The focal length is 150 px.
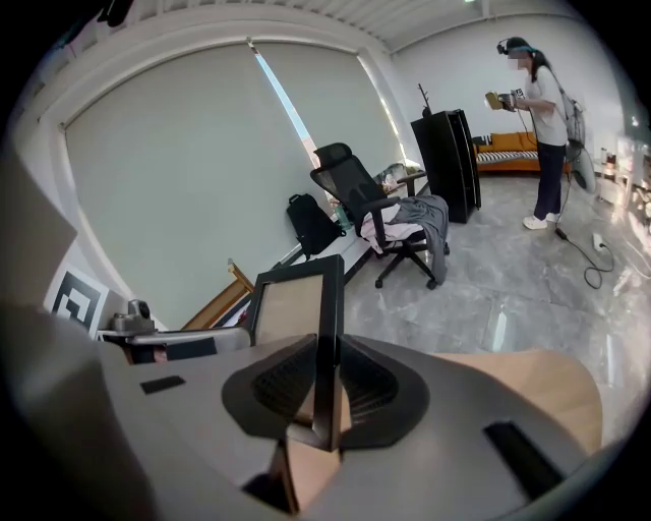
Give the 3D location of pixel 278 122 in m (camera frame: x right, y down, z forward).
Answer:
(-0.429, -1.191, 1.036)

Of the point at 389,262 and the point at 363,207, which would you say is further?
the point at 389,262

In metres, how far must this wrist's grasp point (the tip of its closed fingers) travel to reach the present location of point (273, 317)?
0.060

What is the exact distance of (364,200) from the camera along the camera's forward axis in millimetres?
1136

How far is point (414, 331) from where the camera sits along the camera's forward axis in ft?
2.649

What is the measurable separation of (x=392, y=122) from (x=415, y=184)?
120.0 cm

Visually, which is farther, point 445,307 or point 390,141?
point 390,141

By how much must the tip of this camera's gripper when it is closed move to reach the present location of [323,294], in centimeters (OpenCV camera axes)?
(0.4, -2.4, 2.2)

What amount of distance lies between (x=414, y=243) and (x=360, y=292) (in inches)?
24.58

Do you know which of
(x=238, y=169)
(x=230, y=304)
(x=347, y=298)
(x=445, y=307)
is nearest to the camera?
(x=230, y=304)

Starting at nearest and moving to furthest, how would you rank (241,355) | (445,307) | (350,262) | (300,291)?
(241,355)
(300,291)
(445,307)
(350,262)

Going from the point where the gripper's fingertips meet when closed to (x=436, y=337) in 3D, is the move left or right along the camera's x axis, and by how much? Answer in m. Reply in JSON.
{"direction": "right", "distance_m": 0.621}

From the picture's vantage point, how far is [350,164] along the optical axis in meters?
1.181

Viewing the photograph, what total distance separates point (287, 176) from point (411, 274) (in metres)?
1.320

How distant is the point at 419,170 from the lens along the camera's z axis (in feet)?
6.856

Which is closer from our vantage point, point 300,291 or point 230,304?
point 300,291

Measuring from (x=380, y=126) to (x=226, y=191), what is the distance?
7.533 ft

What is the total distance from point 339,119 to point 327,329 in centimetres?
206.6

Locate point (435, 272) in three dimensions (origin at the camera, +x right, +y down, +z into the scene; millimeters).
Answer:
(692, 77, 869)

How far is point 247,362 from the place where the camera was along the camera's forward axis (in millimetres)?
64

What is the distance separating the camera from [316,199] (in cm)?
140.8

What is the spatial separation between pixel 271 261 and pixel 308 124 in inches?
52.86

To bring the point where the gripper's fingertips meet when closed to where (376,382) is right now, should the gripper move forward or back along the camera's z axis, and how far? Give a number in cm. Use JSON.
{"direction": "back", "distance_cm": 3.8}

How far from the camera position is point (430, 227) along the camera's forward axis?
2.427ft

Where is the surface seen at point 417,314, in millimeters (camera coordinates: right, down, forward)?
(575, 351, 877)

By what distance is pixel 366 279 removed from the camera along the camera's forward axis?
1379mm

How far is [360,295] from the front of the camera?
1255 millimetres
